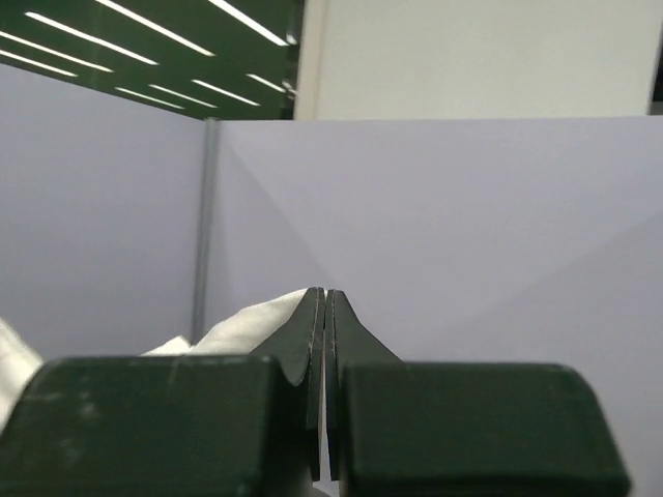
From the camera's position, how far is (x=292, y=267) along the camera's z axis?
105.1 cm

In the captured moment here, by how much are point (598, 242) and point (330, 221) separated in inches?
21.57

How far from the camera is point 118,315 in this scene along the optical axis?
3.372 feet

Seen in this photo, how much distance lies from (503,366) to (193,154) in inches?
46.37

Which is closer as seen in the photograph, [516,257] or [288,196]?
[516,257]

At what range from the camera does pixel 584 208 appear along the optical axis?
2.346ft

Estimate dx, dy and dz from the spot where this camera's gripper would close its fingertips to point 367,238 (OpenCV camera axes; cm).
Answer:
(8.1, -3.9, 78.7)

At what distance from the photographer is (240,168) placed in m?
1.101

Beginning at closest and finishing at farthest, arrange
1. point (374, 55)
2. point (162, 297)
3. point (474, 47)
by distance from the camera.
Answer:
point (162, 297) < point (474, 47) < point (374, 55)

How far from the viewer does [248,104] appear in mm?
2588

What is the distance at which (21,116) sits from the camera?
2.493ft

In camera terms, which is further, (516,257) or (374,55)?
(374,55)

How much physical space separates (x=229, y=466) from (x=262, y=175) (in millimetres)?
1073

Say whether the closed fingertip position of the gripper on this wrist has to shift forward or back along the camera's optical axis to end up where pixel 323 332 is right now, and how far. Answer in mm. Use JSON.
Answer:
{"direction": "back", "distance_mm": 50}

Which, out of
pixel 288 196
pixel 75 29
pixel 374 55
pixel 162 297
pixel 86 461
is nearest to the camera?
pixel 86 461

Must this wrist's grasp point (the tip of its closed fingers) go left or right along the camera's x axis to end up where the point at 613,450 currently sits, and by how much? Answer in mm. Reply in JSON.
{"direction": "right", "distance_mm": 24}

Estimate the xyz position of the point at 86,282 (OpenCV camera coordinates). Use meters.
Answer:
(-0.575, 0.080, 0.938)

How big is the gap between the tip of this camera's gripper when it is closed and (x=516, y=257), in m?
0.724

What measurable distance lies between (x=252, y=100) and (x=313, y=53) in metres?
0.803

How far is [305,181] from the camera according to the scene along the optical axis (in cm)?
100.6

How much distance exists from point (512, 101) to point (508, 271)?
36.83 inches

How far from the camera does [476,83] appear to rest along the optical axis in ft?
4.997

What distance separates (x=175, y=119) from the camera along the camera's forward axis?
103.5cm

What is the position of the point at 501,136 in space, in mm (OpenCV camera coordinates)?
(324, -215, 774)

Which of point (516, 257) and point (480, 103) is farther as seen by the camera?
point (480, 103)

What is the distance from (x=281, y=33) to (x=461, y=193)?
2.223 metres

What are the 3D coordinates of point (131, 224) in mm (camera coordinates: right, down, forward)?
(-501, -59, 1001)
